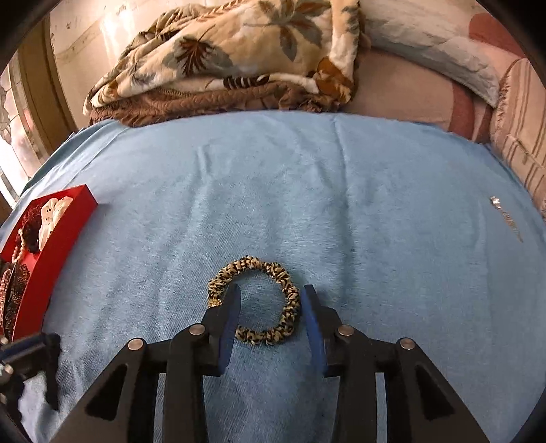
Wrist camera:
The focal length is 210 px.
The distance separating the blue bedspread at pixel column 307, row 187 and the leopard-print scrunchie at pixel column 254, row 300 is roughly 4.4 inches.
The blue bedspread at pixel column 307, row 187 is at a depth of 7.4 inches.
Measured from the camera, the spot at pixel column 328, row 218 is 6.4 inches away.
